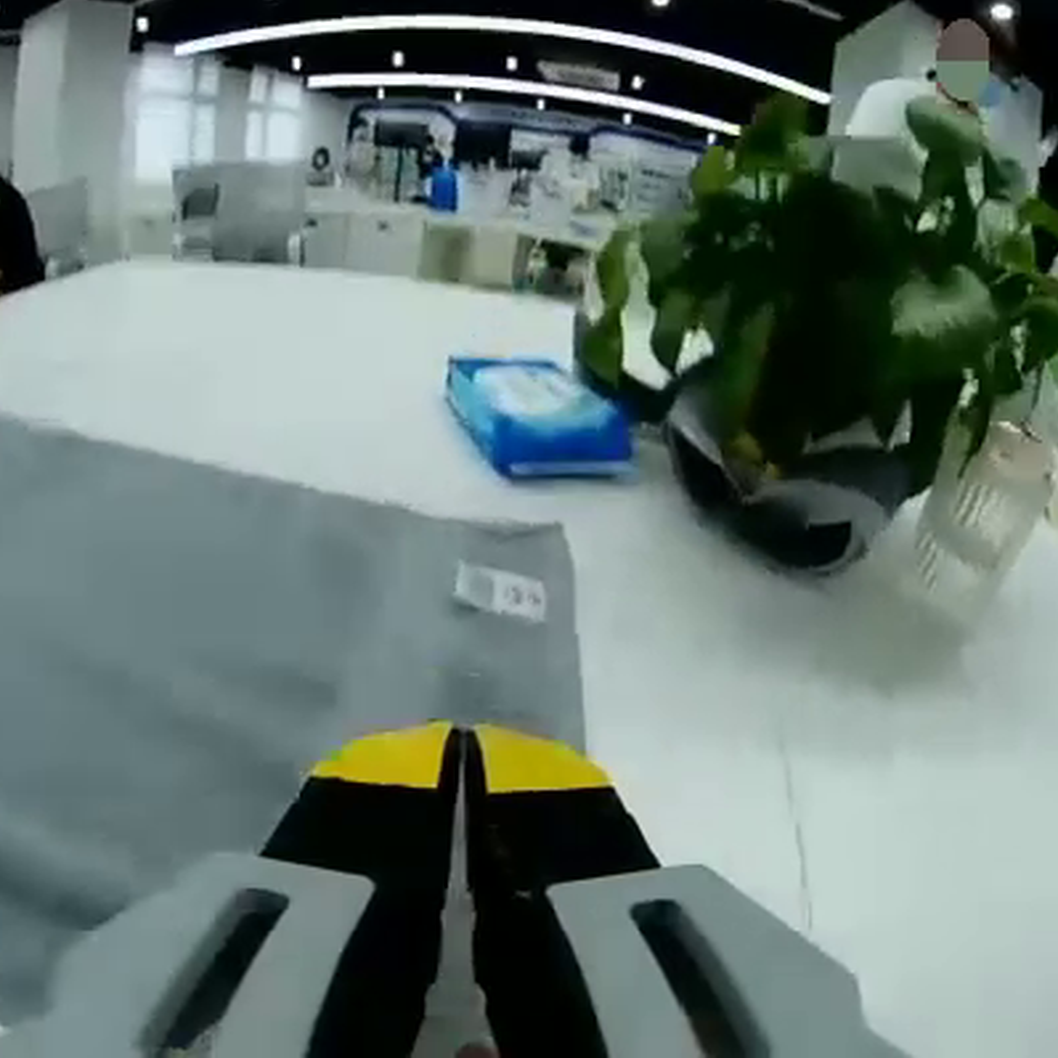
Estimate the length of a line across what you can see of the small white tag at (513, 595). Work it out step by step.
Real size ~ 4.9 cm
Edge pixels: (453, 581), (546, 603)
Size in the image = sqrt((546 - 453)**2 + (603 - 581)**2) = 96 px
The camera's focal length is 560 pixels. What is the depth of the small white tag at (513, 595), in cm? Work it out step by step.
Depth = focal length * real size / size in the image = 560 * 4.9 / 96 = 28.6 cm
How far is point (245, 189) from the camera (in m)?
2.188
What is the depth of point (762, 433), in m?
0.276
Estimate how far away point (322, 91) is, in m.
5.453
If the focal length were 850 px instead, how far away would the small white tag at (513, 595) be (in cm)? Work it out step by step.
Depth = focal length * real size / size in the image = 850 * 4.9 / 96 = 43.4 cm
